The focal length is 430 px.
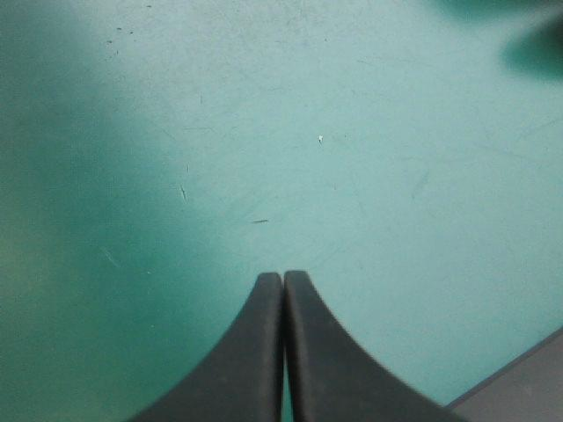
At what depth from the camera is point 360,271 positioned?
0.763ft

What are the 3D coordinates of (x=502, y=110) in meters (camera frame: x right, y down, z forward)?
(0.139, -0.049, 0.271)

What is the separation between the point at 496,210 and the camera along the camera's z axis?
0.24 meters

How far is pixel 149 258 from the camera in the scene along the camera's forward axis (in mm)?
241

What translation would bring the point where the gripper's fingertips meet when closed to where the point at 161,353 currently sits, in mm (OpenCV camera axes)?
(-60, 51, 99)

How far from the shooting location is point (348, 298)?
0.744 feet

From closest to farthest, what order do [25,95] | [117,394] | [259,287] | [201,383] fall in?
[201,383], [259,287], [117,394], [25,95]

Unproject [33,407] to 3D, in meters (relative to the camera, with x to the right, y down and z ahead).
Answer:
(-0.118, 0.105, 0.211)

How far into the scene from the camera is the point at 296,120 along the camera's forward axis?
0.905 feet

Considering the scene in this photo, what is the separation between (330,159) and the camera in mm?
262

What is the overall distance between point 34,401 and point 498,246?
247mm

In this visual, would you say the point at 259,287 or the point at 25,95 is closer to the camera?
the point at 259,287

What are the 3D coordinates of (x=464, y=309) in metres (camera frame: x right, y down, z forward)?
(0.094, 0.061, 0.221)

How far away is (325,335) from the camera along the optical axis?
83 millimetres

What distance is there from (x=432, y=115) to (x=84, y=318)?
0.759ft

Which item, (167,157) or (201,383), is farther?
(167,157)

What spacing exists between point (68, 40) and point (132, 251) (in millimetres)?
169

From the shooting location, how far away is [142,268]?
0.782 ft

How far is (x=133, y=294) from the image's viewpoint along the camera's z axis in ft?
0.76

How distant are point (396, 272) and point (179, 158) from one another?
0.14 m

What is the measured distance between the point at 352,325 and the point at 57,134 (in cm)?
21.3

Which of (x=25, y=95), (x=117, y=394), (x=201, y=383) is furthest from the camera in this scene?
(x=25, y=95)

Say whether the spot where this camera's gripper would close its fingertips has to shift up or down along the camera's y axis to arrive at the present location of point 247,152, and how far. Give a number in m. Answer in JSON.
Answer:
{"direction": "up", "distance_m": 0.054}

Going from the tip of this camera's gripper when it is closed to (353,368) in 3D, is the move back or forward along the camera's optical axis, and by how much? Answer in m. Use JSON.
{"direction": "back", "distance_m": 0.048}

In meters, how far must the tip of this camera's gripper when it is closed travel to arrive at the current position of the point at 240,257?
0.12

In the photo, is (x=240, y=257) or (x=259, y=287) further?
(x=240, y=257)

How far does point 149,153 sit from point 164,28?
0.10 metres
